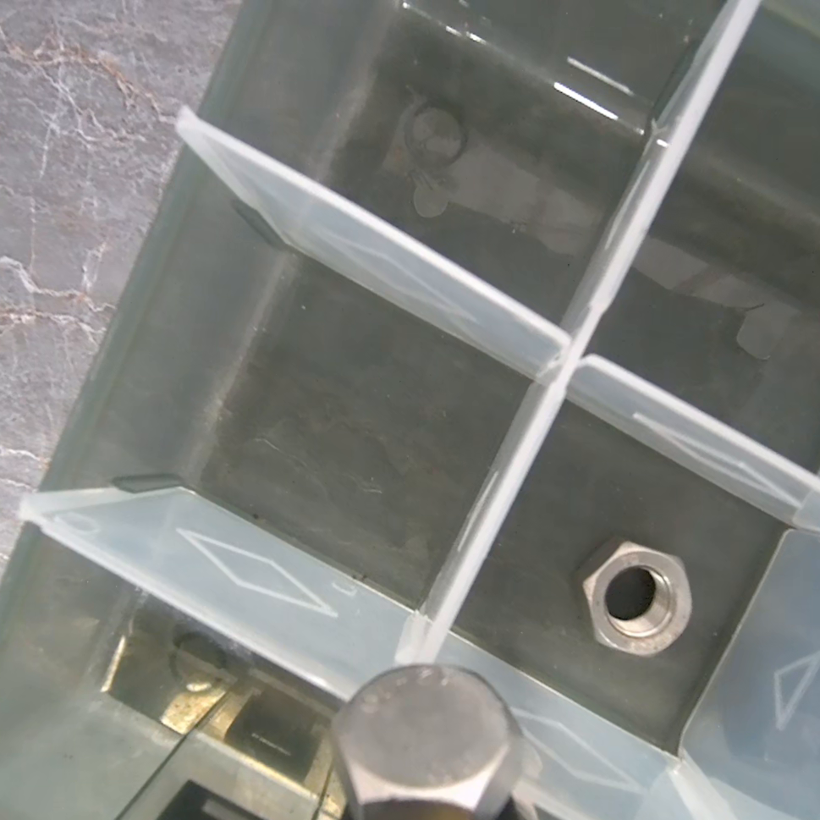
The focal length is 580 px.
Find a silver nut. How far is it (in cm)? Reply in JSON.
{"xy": [634, 580], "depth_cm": 14.4}
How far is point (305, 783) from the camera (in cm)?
15.6
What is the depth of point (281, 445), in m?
0.149
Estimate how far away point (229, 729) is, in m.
0.156
